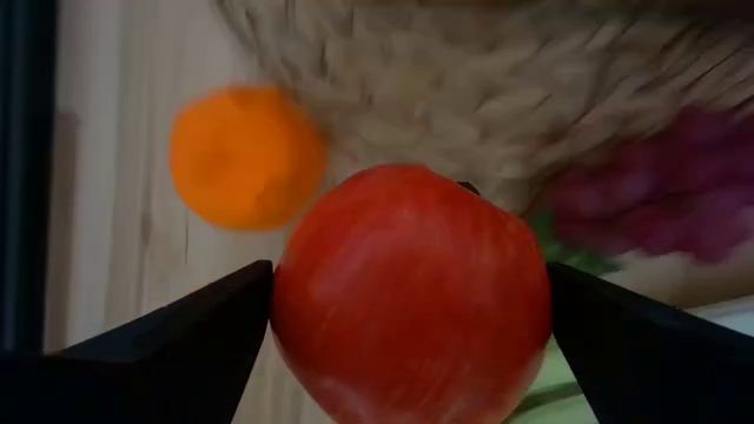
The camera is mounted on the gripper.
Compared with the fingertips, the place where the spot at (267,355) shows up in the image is lower.
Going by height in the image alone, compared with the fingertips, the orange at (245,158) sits higher.
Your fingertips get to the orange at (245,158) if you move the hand 0.067 meters to the left, 0.023 meters up and 0.064 meters forward.
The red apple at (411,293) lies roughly 0.033 meters from the fingertips.
